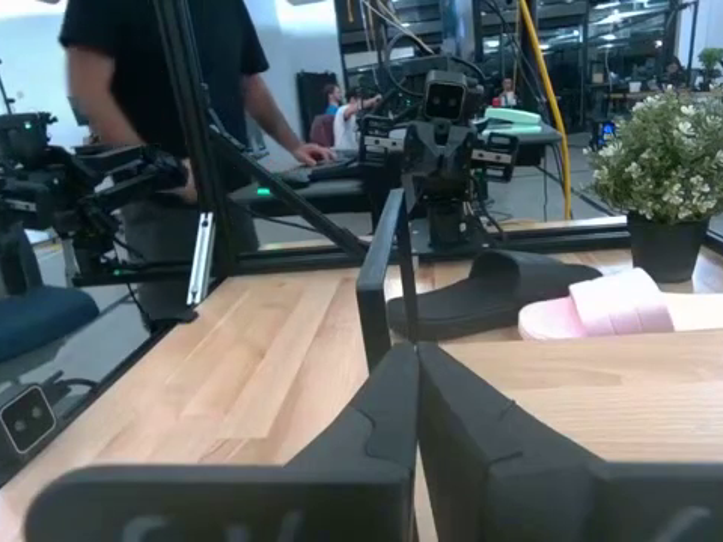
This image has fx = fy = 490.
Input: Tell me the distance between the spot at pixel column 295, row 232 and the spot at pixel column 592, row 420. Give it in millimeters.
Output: About 692 millimeters.
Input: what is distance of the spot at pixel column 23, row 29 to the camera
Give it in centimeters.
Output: About 284.2 centimeters.
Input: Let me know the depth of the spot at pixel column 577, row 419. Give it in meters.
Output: About 0.302 meters.
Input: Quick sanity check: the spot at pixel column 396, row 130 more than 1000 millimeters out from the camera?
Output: No.
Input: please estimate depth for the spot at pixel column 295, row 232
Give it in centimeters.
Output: About 91.6 centimeters.
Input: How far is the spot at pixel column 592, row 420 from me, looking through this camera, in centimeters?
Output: About 29.8 centimeters.
